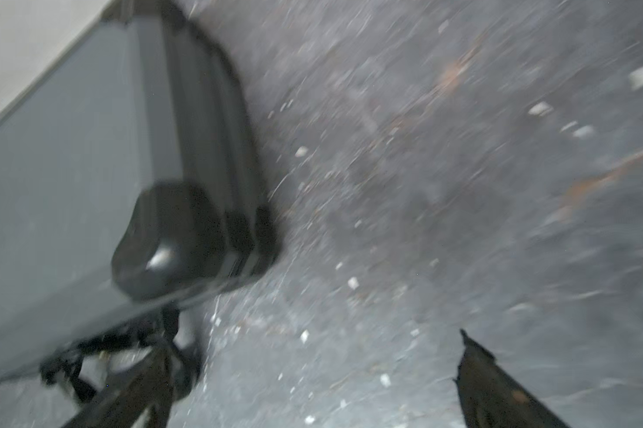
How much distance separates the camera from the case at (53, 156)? 21.3cm
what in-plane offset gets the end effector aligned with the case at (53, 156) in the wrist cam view left: 19.7cm and up: 1.5cm
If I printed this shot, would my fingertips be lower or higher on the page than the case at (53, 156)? lower
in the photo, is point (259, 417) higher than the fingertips no
